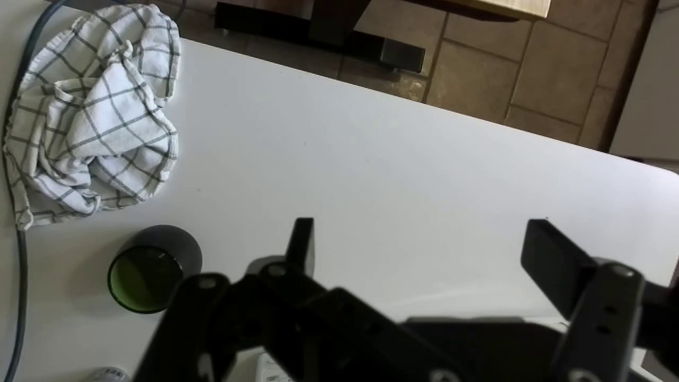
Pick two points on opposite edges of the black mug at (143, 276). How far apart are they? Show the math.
Physical size ~ 12.1 cm
Edges: (118, 303), (186, 232)
Size in the image = sqrt((186 - 118)**2 + (303 - 232)**2) = 98 px
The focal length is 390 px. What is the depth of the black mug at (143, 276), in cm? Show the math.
Distance = focal length * physical size / size in the image = 390 * 12.1 / 98 = 48.2 cm
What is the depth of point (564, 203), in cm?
64.6
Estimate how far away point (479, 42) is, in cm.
122.6
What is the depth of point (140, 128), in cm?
52.3
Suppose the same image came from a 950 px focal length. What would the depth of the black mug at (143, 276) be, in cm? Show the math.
Distance = focal length * physical size / size in the image = 950 * 12.1 / 98 = 117.3 cm
